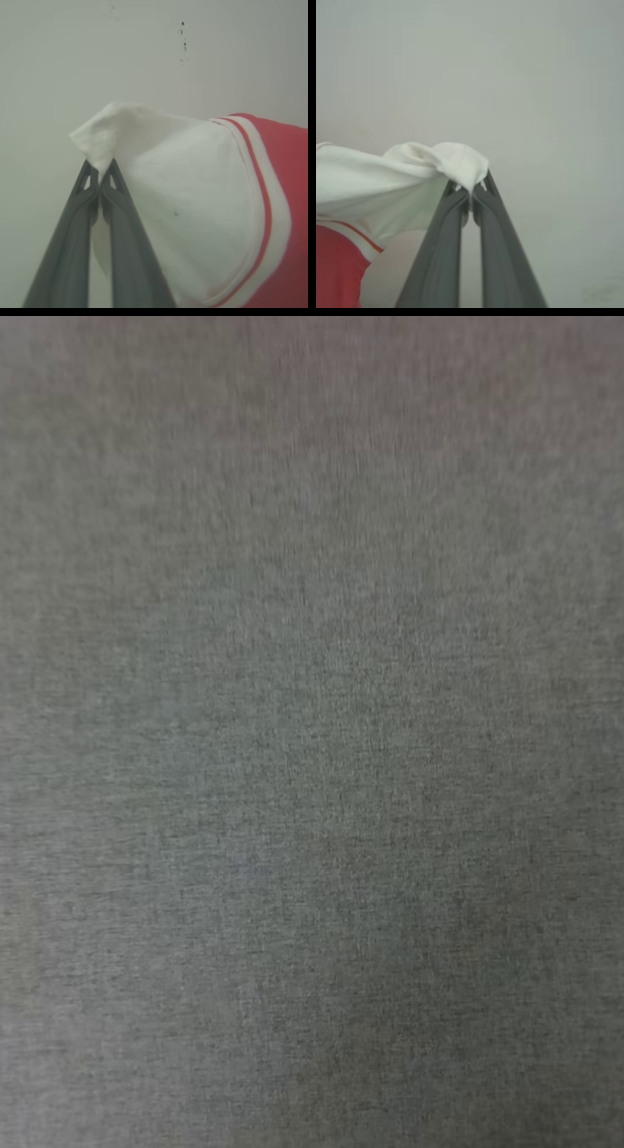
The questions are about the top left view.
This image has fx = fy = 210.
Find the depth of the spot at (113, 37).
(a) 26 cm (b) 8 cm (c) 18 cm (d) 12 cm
a
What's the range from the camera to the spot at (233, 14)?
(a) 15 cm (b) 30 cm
b
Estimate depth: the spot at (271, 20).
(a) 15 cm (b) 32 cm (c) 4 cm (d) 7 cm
b
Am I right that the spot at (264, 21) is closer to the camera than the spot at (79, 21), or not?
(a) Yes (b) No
b
